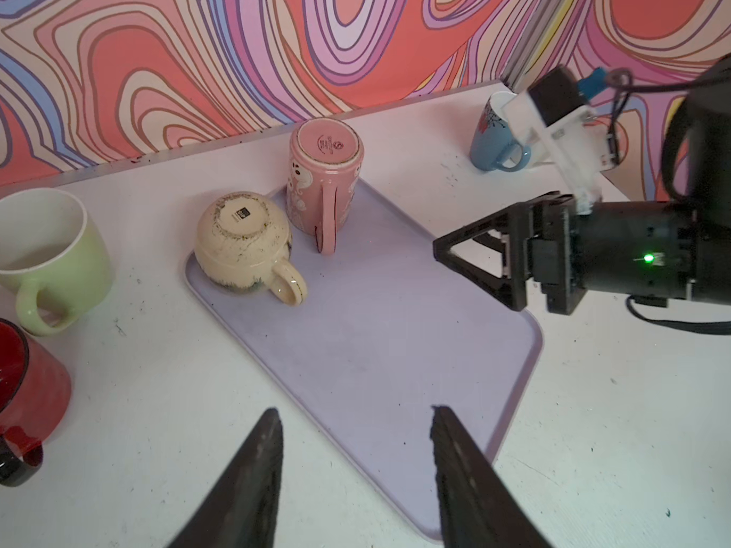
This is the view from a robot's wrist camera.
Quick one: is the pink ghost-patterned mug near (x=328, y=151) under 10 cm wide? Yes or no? Yes
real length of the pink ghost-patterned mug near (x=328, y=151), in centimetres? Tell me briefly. 13.5 cm, roughly.
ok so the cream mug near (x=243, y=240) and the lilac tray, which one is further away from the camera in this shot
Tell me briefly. The lilac tray is further away.
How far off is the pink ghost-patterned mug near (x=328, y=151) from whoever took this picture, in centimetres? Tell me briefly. Around 40.3 cm.
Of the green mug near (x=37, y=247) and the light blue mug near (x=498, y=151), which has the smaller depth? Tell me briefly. That's the green mug.
